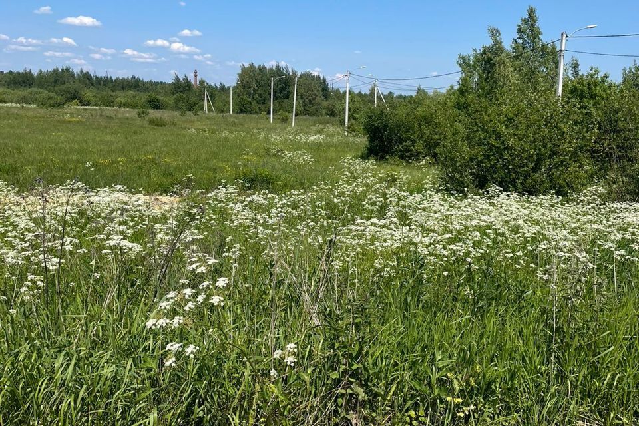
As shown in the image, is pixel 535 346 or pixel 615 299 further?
pixel 615 299

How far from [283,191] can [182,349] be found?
10.6m

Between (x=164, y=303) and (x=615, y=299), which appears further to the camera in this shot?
(x=615, y=299)

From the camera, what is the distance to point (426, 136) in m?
22.3

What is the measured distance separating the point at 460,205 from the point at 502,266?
3215mm

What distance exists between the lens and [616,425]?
9.62 ft

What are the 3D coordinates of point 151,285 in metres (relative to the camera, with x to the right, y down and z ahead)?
(-1.31, 0.57, 3.80)

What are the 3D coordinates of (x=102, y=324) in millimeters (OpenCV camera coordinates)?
(-1303, 669, 2928)

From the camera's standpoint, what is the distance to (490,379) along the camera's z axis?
297 centimetres

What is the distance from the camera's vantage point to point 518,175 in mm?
12180

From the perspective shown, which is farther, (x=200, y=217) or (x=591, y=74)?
(x=591, y=74)

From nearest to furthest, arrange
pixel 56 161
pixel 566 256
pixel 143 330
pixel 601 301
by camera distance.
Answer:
pixel 143 330, pixel 601 301, pixel 566 256, pixel 56 161

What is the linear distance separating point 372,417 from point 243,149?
20.6 m

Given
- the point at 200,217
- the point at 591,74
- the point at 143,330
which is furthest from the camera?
the point at 591,74

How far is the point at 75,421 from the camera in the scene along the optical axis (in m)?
2.43

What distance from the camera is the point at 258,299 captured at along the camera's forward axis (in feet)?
12.6

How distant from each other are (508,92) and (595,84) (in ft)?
20.2

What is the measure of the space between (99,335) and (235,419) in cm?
109

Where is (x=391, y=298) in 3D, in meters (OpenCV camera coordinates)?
(0.56, 0.67, 3.85)

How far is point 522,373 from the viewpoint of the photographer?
3.05m

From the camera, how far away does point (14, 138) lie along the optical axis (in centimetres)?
2286

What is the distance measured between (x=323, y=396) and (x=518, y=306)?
2.08 meters

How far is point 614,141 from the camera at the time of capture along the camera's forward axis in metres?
12.8
